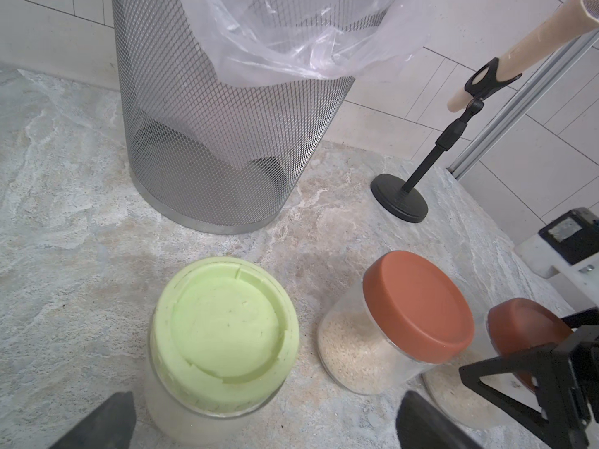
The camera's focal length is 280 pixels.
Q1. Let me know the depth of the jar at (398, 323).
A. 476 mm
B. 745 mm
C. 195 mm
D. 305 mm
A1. C

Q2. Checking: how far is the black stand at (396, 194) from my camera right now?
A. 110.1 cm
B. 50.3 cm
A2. B

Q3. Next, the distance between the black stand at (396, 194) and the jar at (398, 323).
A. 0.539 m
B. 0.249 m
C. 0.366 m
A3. C

